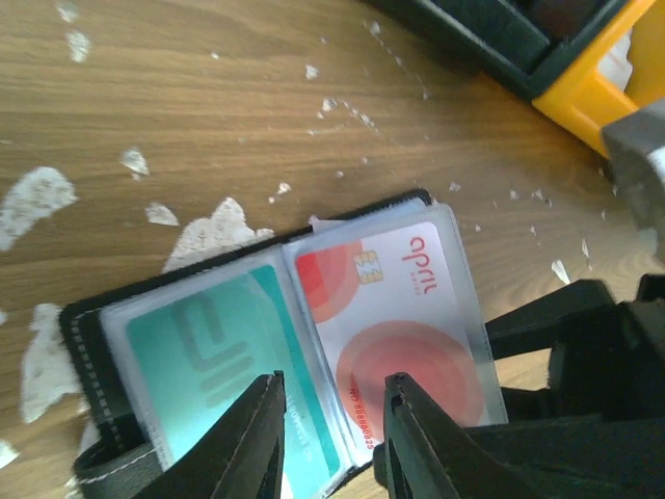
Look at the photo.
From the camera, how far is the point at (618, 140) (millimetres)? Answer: I'd say 99 millimetres.
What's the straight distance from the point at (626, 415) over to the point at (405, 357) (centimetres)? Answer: It comes to 7.0 centimetres.
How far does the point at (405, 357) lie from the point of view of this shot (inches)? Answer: 5.6 inches, roughly.
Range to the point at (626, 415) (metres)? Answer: Looks like 0.127 metres.
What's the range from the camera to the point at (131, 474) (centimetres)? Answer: Estimated at 11.4 centimetres.
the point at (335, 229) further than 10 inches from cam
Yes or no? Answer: No
